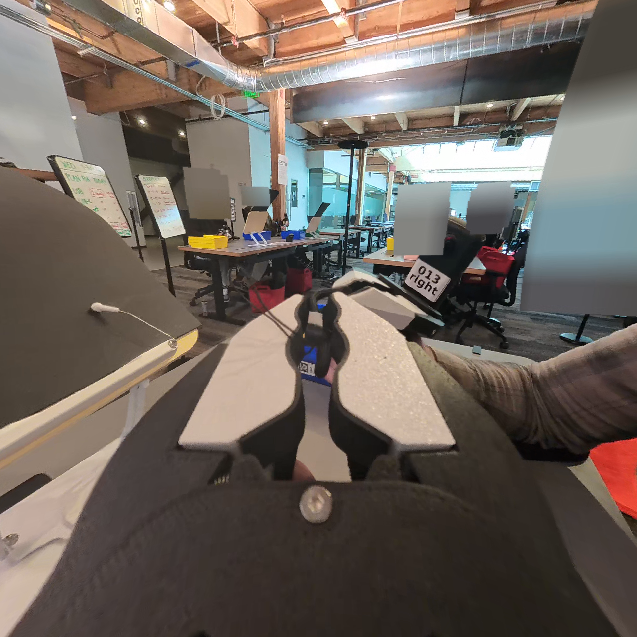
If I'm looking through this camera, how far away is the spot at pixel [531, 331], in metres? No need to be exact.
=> Roughly 2.7 m.
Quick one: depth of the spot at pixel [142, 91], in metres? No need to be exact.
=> Roughly 4.9 m.
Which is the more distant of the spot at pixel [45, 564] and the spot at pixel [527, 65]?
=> The spot at pixel [527, 65].
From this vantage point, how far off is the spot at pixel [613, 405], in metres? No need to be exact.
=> Roughly 0.3 m.
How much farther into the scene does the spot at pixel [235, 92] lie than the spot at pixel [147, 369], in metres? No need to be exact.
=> Roughly 4.2 m.
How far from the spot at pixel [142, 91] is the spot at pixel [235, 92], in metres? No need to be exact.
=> Roughly 1.9 m.
